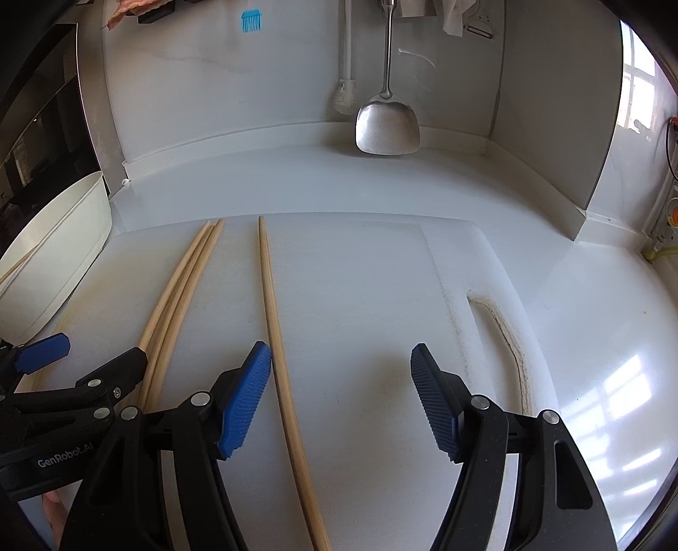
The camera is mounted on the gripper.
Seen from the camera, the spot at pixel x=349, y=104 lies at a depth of 339 millimetres.
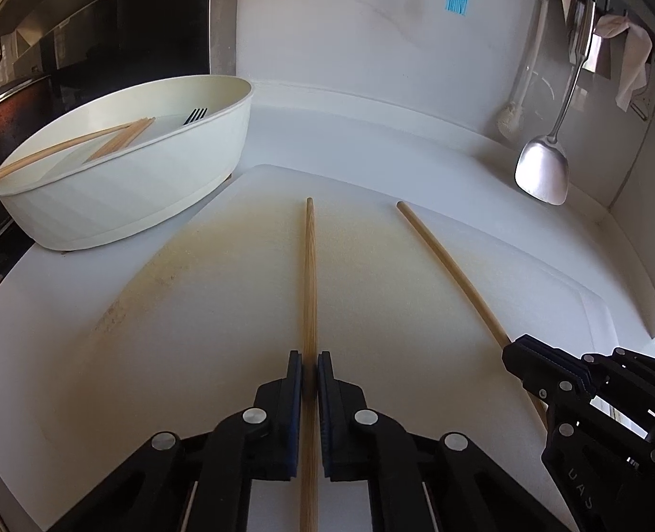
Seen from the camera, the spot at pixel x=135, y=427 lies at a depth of 93 millimetres.
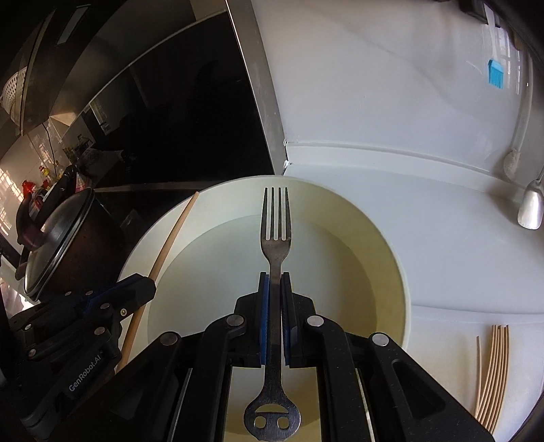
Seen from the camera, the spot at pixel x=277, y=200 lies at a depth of 158 millimetres.
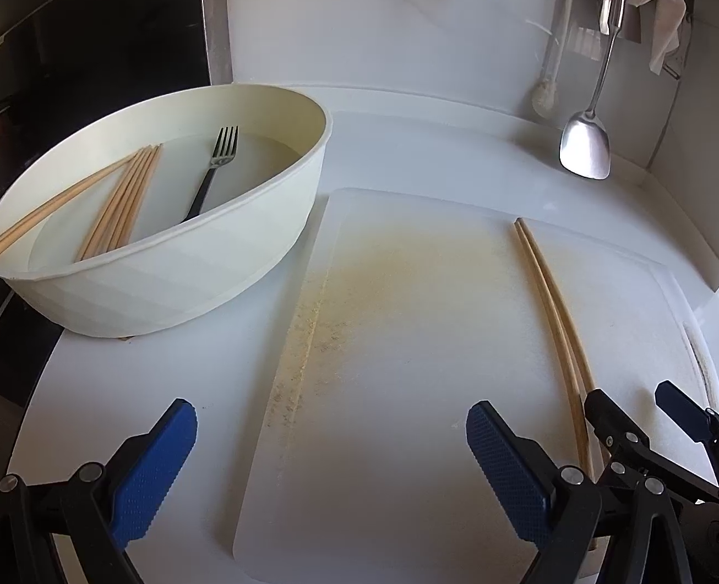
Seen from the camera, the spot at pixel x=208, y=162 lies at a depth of 271 millimetres.
